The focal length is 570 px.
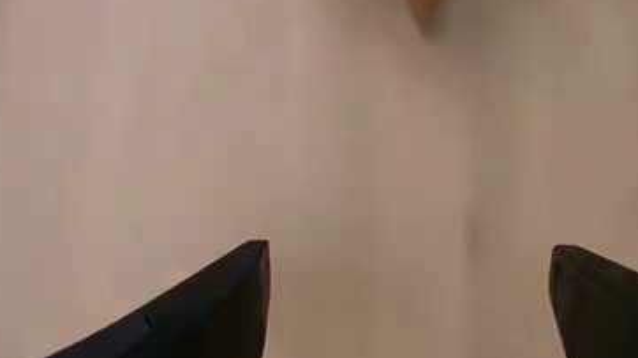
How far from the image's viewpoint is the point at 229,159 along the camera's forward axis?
276 mm

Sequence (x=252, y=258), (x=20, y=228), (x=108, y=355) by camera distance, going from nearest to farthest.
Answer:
(x=108, y=355)
(x=252, y=258)
(x=20, y=228)

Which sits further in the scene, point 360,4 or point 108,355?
point 360,4

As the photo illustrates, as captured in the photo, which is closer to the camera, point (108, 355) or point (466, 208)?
point (108, 355)

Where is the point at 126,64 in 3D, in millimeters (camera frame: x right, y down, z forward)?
(-93, -56, 280)

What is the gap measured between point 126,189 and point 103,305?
0.054 m

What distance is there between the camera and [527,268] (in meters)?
0.274

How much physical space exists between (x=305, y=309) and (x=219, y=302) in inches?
7.70

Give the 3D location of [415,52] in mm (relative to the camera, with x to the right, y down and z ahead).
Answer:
(48, -64, 284)

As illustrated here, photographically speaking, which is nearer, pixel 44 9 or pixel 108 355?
pixel 108 355

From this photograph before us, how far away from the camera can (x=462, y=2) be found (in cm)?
28.8

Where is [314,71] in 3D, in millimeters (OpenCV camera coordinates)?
(-2, -53, 282)

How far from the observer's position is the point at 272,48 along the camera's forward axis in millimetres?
283

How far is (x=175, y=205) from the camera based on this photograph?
27.3cm

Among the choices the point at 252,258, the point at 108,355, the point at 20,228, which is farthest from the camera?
the point at 20,228

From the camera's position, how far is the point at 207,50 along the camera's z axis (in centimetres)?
28.2

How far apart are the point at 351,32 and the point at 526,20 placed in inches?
3.57

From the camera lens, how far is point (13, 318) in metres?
0.266

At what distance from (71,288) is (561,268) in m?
0.232

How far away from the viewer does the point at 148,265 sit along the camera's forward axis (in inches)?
10.63

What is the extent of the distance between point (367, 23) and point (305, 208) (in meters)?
0.098

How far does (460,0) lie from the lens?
11.33 inches
